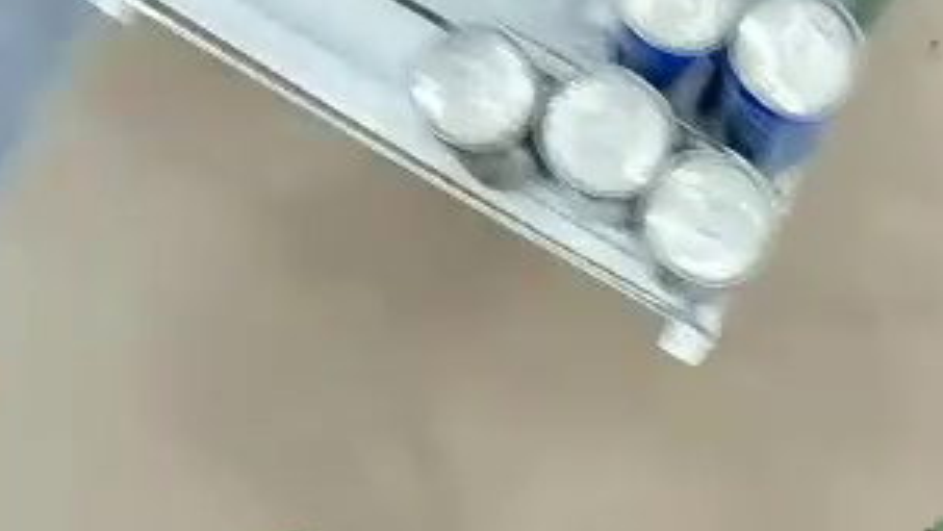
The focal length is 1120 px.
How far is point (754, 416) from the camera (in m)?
0.553
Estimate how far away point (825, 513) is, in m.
0.546
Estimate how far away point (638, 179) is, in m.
0.442
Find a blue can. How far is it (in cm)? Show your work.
Location: (791, 64)
Endpoints: (729, 48), (838, 103)
Span in the image = sqrt((838 - 729)**2 + (103 - 48)**2) = 122 px
True span ~ 4.7 cm
Distance = focal length * true span / span in the image = 1120 * 4.7 / 122 = 43.1 cm
